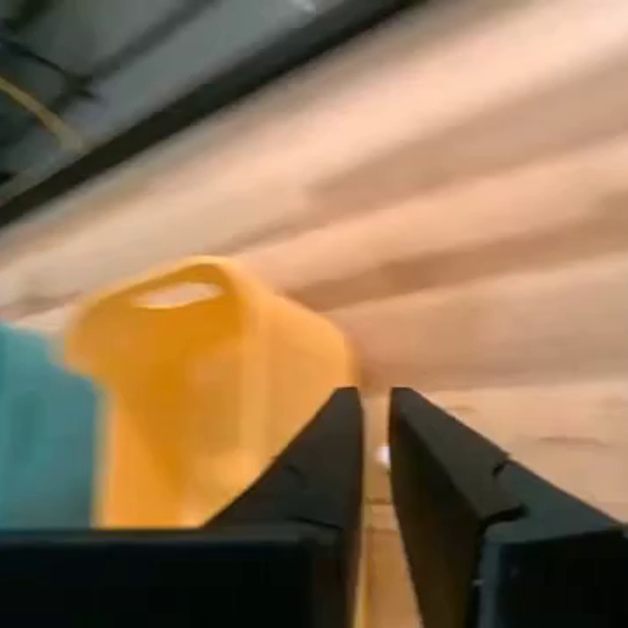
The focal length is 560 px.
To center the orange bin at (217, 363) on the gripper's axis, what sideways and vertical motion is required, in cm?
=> left 7.1 and down 8.0
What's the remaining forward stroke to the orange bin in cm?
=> 18.6
